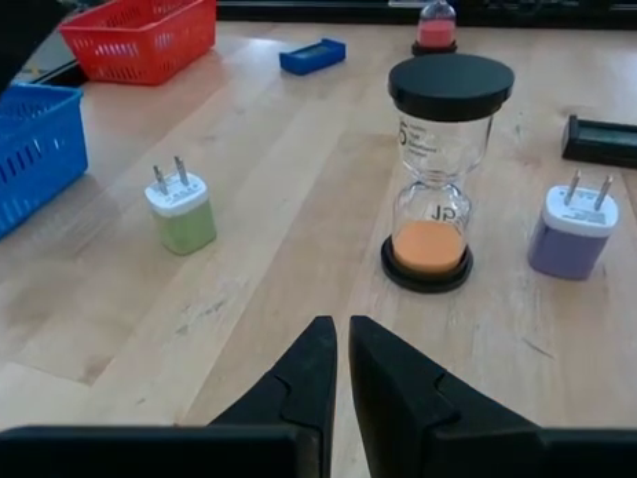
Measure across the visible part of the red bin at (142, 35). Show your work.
True size ≈ 15.6 cm
Edge pixels: (65, 43), (213, 43)
Size in pixels = 213 - 65 = 148 px
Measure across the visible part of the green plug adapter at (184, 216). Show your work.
True size ≈ 4.4 cm
Edge pixels: (170, 174), (196, 249)
Size in pixels = sqrt((196 - 170)^2 + (249 - 174)^2) = 79 px
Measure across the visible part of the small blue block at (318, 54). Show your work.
True size ≈ 6.9 cm
Edge pixels: (281, 67), (345, 46)
Size in pixels = sqrt((345 - 281)^2 + (67 - 46)^2) = 67 px
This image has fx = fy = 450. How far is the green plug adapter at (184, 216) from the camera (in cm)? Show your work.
Depth = focal length * true size / size in pixels = 450 * 4.4 / 79 = 25.1 cm
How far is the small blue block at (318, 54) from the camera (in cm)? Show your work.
Depth = focal length * true size / size in pixels = 450 * 6.9 / 67 = 46.3 cm
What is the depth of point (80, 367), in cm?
19.9
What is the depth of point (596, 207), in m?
0.20
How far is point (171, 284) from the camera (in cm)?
23.5
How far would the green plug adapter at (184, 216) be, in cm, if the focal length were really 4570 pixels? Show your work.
Depth = focal length * true size / size in pixels = 4570 * 4.4 / 79 = 254.5 cm
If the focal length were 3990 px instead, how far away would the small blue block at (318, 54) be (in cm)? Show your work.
Depth = focal length * true size / size in pixels = 3990 * 6.9 / 67 = 410.9 cm
